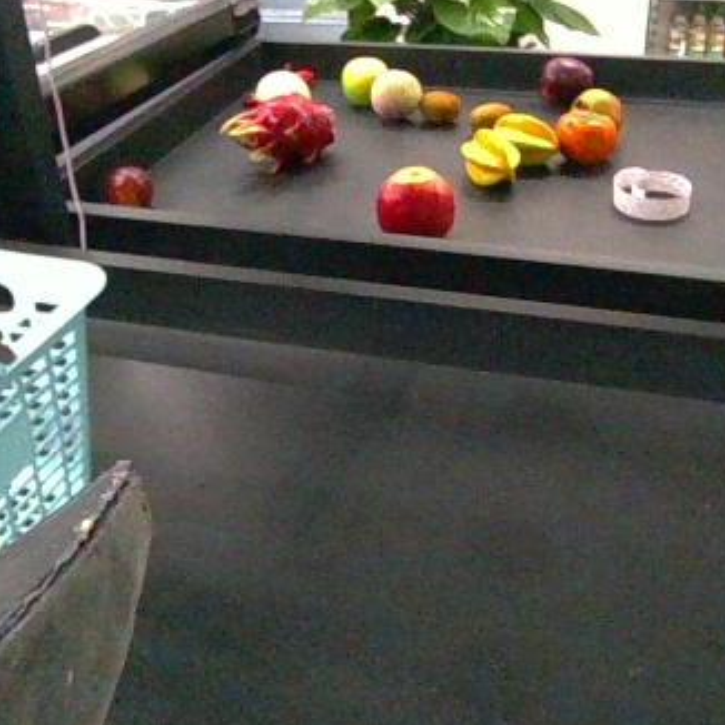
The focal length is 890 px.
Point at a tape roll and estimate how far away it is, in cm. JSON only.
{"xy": [648, 194], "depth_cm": 115.0}
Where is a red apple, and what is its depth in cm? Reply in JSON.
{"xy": [414, 196], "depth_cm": 106.2}
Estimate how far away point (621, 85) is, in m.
1.524
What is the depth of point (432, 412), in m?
0.782
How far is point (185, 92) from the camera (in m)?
1.412
